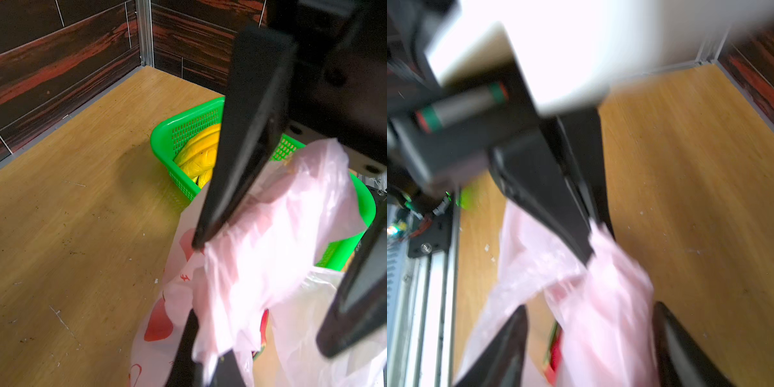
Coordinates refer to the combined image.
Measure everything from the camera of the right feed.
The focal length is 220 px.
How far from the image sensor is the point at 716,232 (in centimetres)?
38.3

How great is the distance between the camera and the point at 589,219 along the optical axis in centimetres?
9.7

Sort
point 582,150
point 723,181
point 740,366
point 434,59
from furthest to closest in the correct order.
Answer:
point 723,181 → point 740,366 → point 582,150 → point 434,59

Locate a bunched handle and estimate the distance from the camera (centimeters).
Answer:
[606,302], 7.6 centimeters

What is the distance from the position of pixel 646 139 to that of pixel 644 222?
19.3 cm

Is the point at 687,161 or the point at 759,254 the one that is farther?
the point at 687,161

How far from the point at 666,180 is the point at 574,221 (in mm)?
391

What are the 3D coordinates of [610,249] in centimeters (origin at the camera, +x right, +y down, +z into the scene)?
(1.2, 2.1, 8.6)

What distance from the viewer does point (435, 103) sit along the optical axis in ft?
0.242

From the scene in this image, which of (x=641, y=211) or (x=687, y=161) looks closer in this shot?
(x=641, y=211)

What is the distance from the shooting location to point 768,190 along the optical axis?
0.413 metres

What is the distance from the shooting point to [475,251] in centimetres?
40.3

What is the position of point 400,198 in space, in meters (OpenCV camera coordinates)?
(-0.277, 0.008, 0.346)

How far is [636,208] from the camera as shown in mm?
416

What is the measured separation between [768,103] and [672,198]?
0.363 metres

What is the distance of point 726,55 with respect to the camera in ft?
1.974

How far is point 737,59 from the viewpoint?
1.874 feet

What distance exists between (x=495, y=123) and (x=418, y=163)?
0.027m
